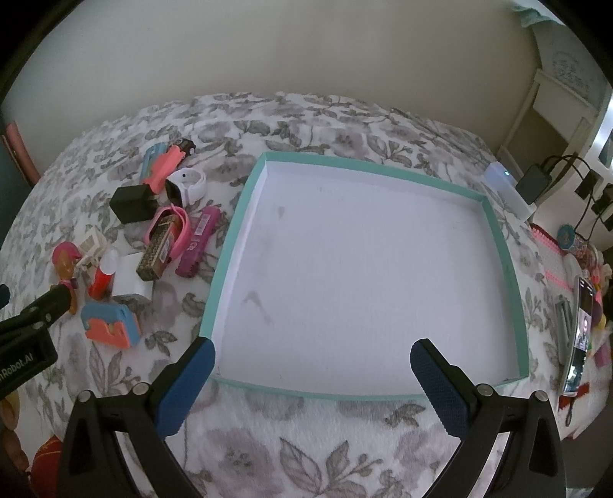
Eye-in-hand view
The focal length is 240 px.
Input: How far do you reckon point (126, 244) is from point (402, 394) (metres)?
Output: Point (126, 244) and point (402, 394) sit about 0.319 m from each other.
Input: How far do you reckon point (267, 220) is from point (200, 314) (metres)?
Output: Point (267, 220) and point (200, 314) sit about 0.111 m from each other.
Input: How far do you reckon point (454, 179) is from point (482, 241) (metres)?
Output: Point (454, 179) and point (482, 241) sit about 0.114 m from each other.
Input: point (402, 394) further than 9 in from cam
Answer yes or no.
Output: no
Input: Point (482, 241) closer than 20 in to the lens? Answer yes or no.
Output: yes
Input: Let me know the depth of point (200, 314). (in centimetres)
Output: Point (200, 314) has a depth from the camera of 18.5 cm.
